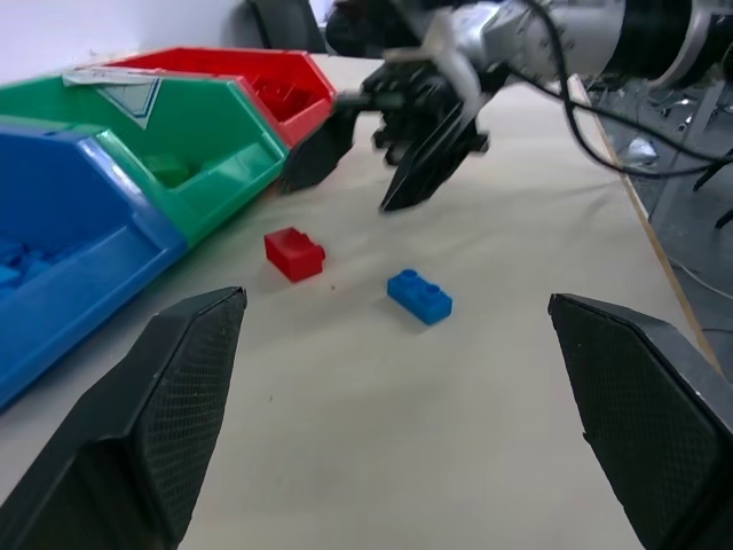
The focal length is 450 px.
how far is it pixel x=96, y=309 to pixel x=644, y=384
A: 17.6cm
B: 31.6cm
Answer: A
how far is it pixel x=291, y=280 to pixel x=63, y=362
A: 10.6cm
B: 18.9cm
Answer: A
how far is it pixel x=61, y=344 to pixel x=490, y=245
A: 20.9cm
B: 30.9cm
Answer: A
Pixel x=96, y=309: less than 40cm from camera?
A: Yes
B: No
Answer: A
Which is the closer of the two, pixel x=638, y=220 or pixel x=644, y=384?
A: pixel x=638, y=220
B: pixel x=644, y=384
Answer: B
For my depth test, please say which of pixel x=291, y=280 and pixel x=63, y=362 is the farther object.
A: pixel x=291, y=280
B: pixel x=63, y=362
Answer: A
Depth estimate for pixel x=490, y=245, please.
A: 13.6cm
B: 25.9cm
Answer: B
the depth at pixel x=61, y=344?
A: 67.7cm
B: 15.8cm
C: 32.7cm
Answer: B
